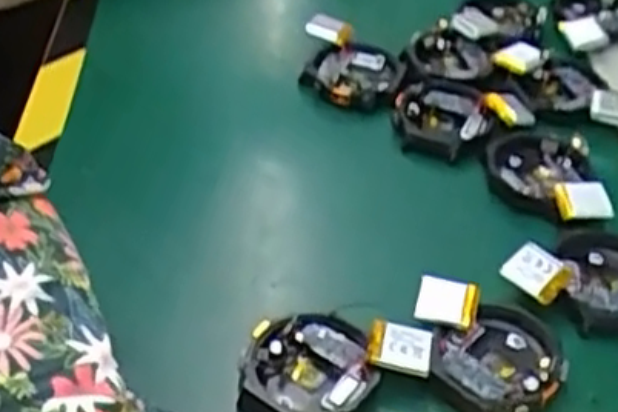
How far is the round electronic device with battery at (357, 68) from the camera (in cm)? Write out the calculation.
Opposite edges: (304, 25), (399, 84)
Real span ≈ 5.9 cm
Span in pixels = √((399 − 304)² + (84 − 25)²) = 112 px
Focal length ≈ 930 px
Depth = focal length × real span ÷ span in pixels = 930 × 5.9 ÷ 112 = 49.0 cm
